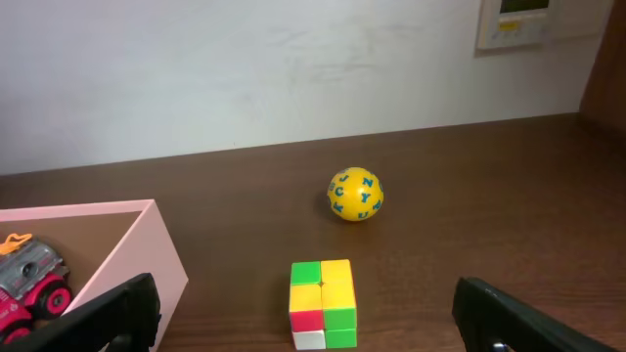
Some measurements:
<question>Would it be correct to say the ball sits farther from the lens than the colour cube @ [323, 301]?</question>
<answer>yes</answer>
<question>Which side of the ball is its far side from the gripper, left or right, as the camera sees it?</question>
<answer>right</answer>
